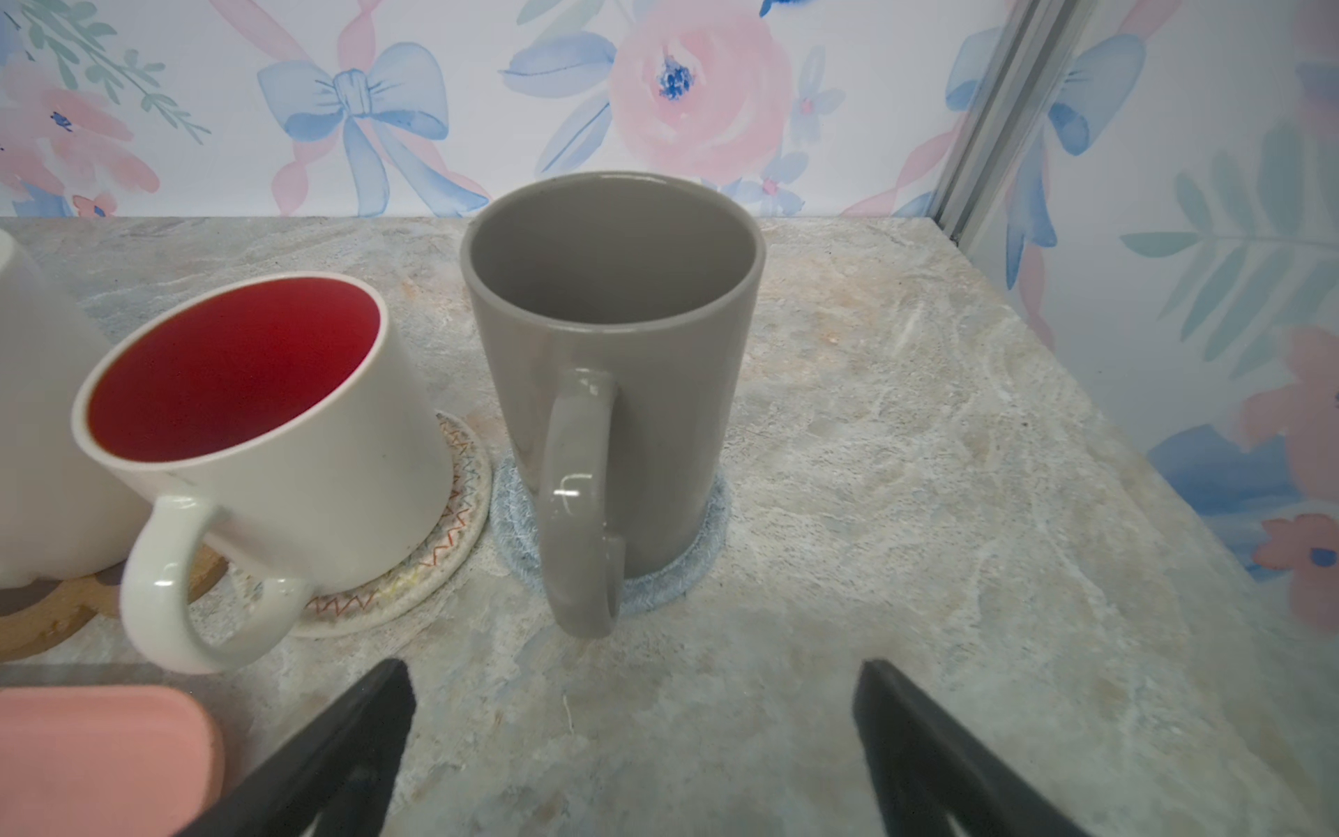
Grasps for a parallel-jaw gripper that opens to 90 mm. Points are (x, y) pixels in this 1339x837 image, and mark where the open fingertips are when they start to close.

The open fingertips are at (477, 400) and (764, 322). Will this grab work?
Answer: Yes

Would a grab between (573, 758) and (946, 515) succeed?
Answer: No

